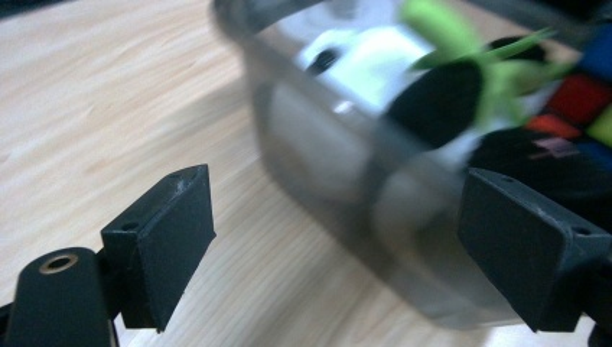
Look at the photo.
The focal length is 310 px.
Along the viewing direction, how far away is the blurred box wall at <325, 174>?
185 mm

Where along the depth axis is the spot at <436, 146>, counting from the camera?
144 mm

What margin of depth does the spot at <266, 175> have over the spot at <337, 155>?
88 mm

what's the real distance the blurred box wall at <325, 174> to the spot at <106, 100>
228 mm

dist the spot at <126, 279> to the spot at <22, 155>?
257 mm

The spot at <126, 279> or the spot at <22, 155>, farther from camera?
The spot at <22, 155>

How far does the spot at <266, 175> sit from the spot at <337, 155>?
101 mm

